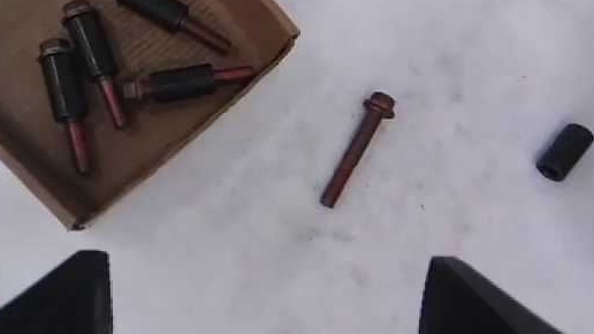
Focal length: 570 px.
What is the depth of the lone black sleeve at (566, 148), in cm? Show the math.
Actual span ~ 3.8 cm
Opposite edges: (544, 177), (583, 127)
Span in pixels = sqrt((583 - 544)**2 + (177 - 127)**2) = 63 px
Distance = focal length * actual span / span in pixels = 570 * 3.8 / 63 = 34.4 cm
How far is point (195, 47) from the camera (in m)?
0.328
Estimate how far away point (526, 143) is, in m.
0.356
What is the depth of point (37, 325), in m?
0.086
